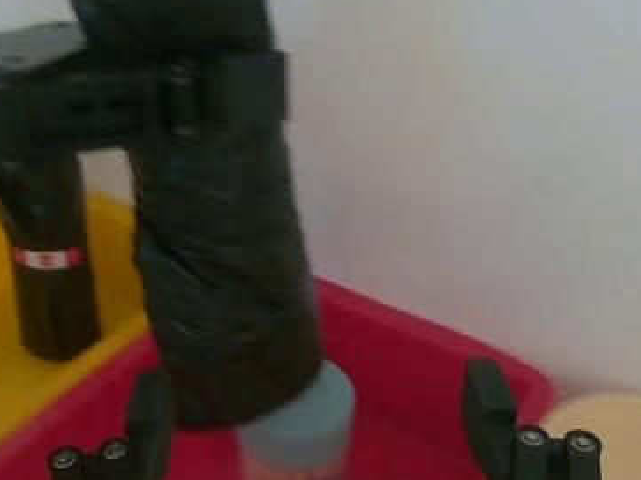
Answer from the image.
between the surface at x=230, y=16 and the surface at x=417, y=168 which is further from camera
I'd go with the surface at x=417, y=168.
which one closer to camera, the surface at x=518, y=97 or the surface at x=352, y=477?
That's the surface at x=518, y=97.
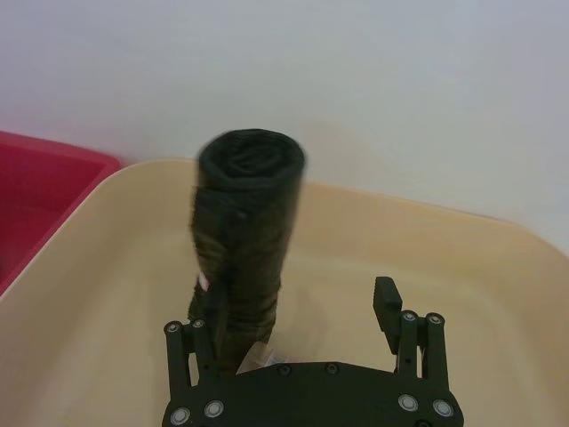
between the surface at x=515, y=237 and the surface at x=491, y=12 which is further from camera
I'd go with the surface at x=515, y=237.
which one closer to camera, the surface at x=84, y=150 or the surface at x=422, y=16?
That's the surface at x=422, y=16.
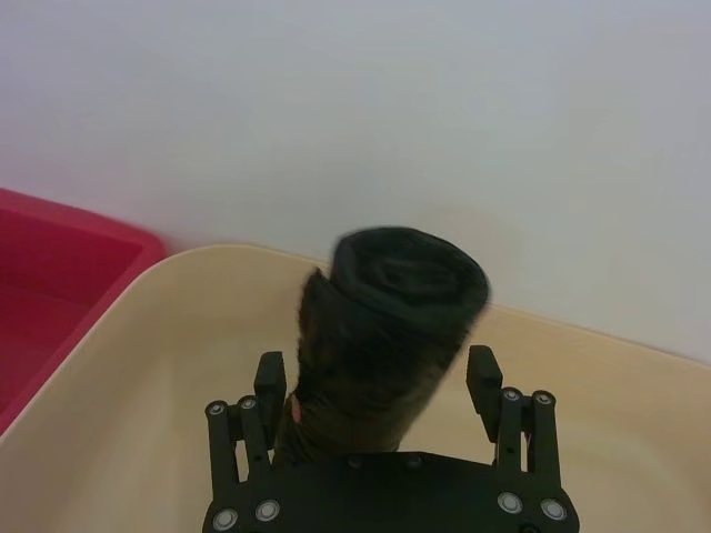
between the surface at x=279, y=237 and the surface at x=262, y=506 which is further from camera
I'd go with the surface at x=279, y=237.
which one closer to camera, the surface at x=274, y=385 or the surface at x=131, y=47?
That's the surface at x=274, y=385.
